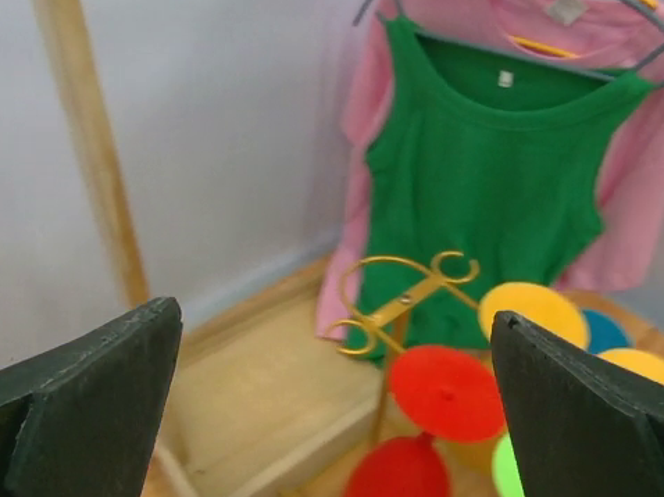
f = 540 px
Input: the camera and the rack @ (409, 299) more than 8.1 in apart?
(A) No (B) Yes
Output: (B)
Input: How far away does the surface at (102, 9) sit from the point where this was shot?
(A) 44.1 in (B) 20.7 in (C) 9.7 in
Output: (B)
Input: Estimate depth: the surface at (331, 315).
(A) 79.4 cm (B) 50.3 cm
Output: (A)
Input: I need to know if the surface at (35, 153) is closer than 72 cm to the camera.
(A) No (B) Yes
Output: (B)
